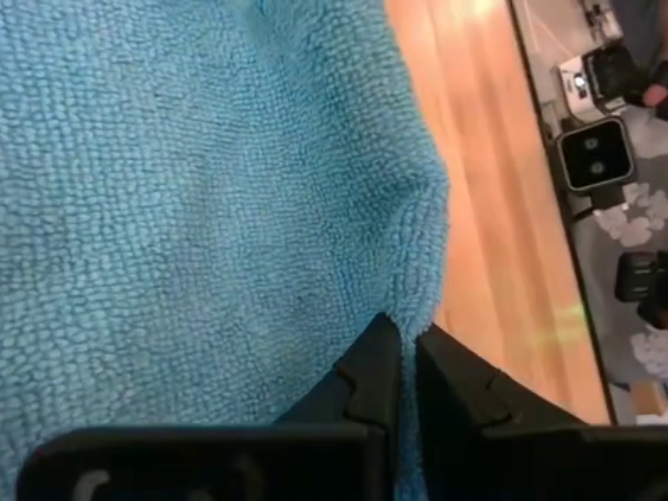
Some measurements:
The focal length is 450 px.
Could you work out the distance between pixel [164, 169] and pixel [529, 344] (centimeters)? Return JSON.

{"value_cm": 19.7}

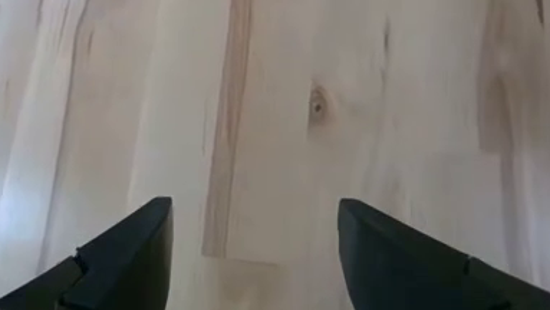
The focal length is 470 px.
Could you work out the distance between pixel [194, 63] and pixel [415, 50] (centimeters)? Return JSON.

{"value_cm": 10.4}

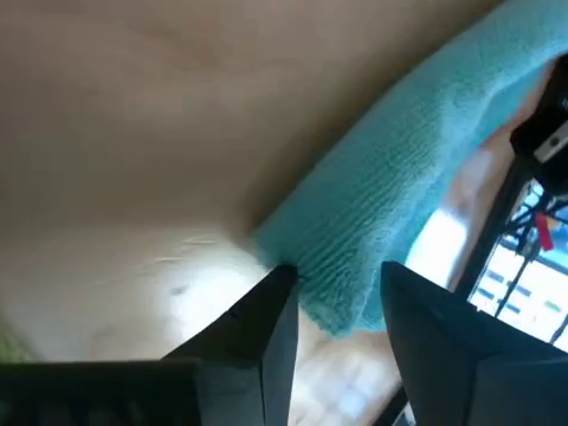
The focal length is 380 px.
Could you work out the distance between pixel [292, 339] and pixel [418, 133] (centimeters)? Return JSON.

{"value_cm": 7.1}

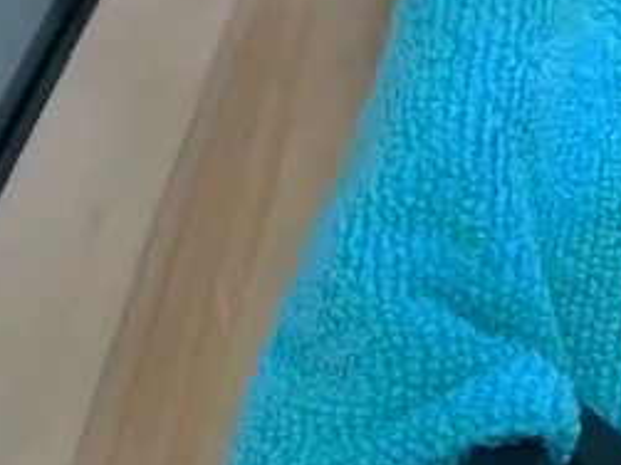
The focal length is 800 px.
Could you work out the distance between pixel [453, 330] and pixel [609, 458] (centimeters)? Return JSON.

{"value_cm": 3.0}

